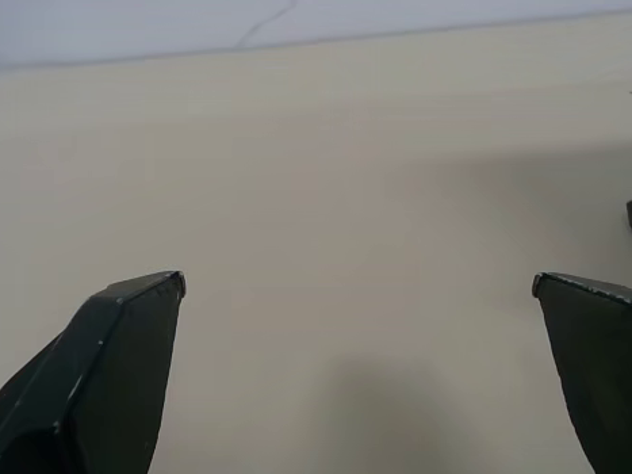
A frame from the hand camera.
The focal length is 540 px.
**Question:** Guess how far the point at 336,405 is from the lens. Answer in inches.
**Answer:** From the lens, the point at 336,405 is about 5.2 inches away.

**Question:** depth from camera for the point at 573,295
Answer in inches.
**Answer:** The distance between the lens and the point at 573,295 is 3.5 inches.

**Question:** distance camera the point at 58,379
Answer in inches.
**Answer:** The depth of the point at 58,379 is 2.4 inches.

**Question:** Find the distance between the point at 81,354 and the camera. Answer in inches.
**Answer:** The distance between the lens and the point at 81,354 is 2.6 inches.

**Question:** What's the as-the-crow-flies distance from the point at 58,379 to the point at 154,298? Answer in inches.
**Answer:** Between the point at 58,379 and the point at 154,298, the distance is 1.0 inches.

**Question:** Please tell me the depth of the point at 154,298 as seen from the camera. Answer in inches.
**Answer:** From where the picture was taken, the point at 154,298 is about 3.4 inches away.

